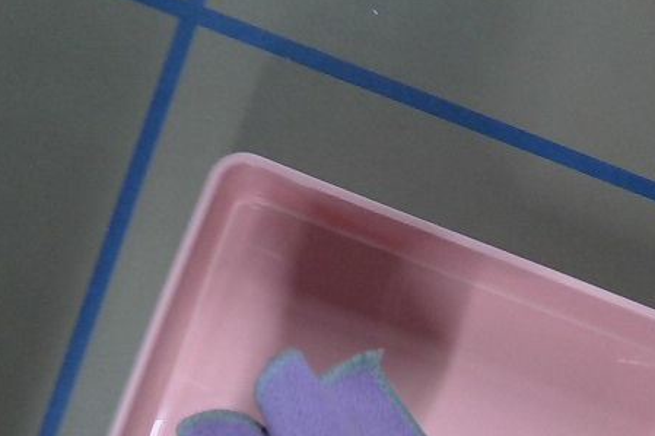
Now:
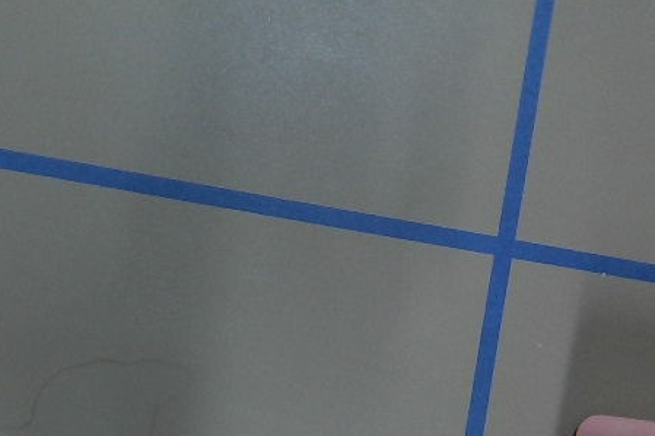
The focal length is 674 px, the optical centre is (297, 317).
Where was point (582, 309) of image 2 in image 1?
[254, 89]
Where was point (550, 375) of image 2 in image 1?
[211, 148]
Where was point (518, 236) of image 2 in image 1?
[205, 3]
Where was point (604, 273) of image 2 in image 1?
[281, 56]
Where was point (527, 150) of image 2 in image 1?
out of view
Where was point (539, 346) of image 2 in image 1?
[204, 117]
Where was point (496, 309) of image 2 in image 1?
[167, 72]
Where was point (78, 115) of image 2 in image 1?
out of view
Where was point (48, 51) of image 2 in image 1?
out of view
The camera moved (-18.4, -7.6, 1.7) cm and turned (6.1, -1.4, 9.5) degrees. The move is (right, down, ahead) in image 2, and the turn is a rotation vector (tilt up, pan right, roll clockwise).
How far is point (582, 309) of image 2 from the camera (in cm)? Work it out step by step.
In image 1: (254, 89)
Lens distortion: small
Without the rotation = (254, 89) rotated by (-6.1, 1.4, -9.5) degrees = (241, 175)
Disparity in x = 241 - 582 = -341 px
Pixels from centre = 241 - 297 = -56 px
Depth = (focal length * move right - pixels from centre * move ahead) / disparity = (674 * (-18.4) - (-56) * 1.7) / (-341) = (-12401.6 - (-95.2)) / (-341) = -12306.4 / (-341) = 36.1 cm
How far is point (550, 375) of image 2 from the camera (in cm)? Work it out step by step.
In image 1: (211, 148)
Lens distortion: small
Without the rotation = (211, 148) rotated by (-6.1, 1.4, -9.5) degrees = (209, 237)
Disparity in x = 209 - 550 = -341 px
Pixels from centre = 209 - 297 = -88 px
Depth = (focal length * move right - pixels from centre * move ahead) / disparity = (674 * (-18.4) - (-88) * 1.7) / (-341) = (-12401.6 - (-149.6)) / (-341) = -12252 / (-341) = 35.9 cm
